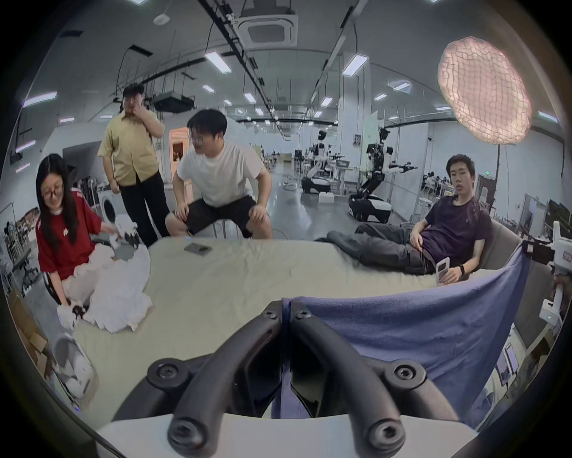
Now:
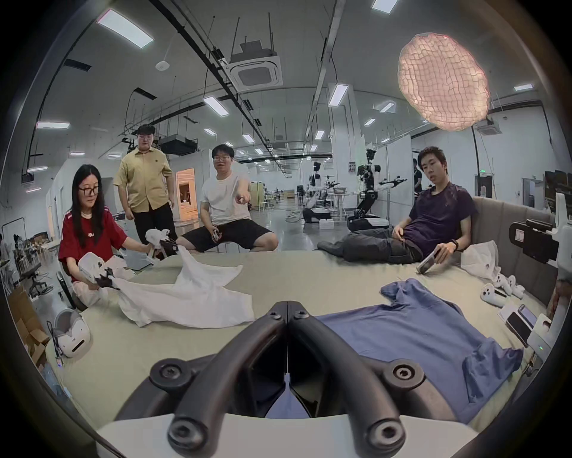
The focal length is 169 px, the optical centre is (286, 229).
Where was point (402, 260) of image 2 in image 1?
[417, 271]
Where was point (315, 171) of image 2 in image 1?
[320, 140]
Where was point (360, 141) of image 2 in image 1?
[371, 117]
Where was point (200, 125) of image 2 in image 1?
[198, 82]
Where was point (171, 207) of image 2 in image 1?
[161, 174]
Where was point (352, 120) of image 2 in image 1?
[364, 92]
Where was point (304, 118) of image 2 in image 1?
[312, 83]
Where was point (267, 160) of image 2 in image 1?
[267, 121]
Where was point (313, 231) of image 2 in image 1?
[311, 204]
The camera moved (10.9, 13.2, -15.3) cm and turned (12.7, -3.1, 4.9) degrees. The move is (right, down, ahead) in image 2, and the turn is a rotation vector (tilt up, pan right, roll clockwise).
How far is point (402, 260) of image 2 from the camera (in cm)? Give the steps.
Same point in image 1: (417, 271)
Lens distortion: too large to triangulate
Depth ≈ 72.2 cm
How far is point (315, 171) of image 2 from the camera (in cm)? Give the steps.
Same point in image 1: (320, 140)
Lens distortion: too large to triangulate
Depth ≈ 413.8 cm
